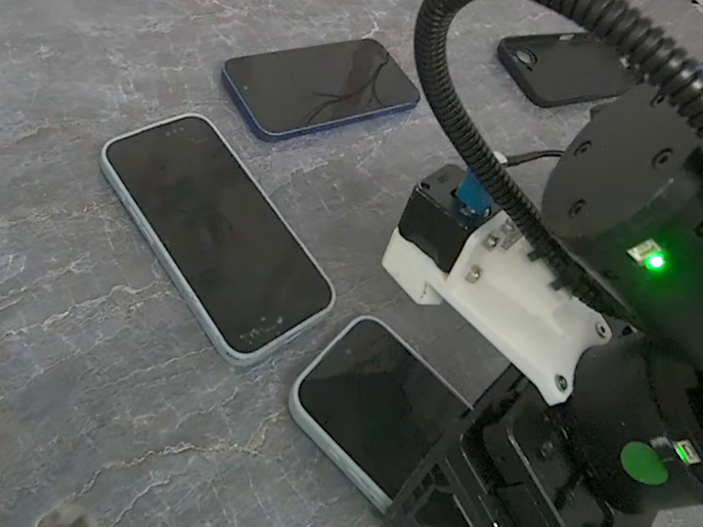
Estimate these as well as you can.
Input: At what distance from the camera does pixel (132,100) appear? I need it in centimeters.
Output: 42.9
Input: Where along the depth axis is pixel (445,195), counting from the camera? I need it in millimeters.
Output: 280
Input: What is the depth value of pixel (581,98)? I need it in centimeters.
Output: 59.7
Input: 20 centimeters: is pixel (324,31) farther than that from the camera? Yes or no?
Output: Yes.
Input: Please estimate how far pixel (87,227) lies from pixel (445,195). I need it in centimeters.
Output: 20.3
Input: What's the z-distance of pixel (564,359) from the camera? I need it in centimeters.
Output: 26.1
